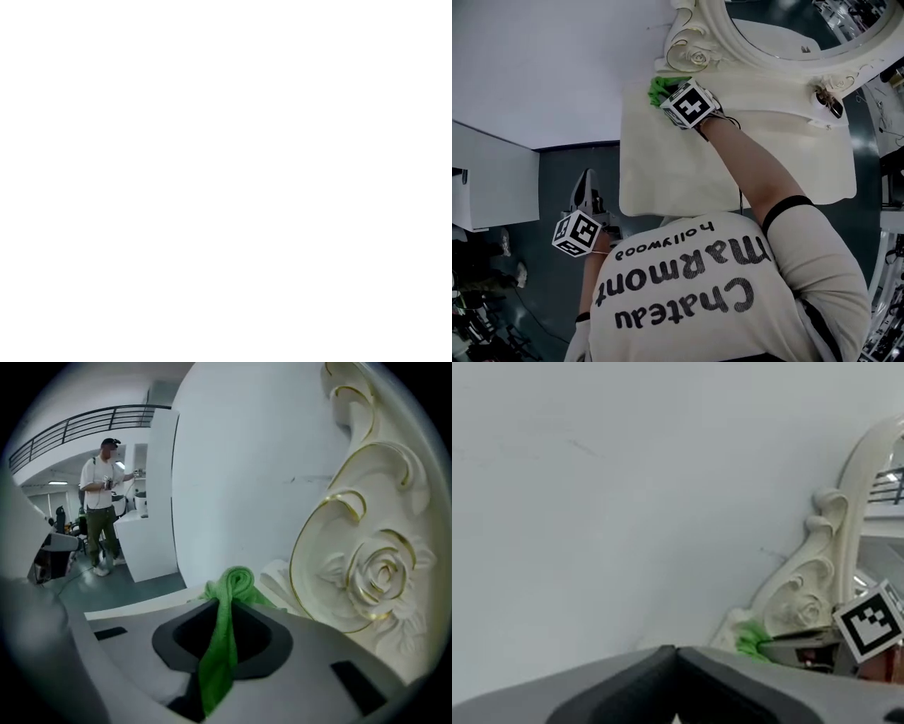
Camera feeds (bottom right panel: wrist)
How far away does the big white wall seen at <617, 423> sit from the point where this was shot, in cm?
The depth is 40.8 centimeters.
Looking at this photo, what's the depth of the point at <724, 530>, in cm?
Its depth is about 43.5 centimeters.
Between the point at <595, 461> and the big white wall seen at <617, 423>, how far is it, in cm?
It comes to 8.6 centimeters.
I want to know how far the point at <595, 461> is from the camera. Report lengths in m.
Maybe 0.410 meters.
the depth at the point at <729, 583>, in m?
0.442 meters.
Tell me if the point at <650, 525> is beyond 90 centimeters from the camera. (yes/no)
no
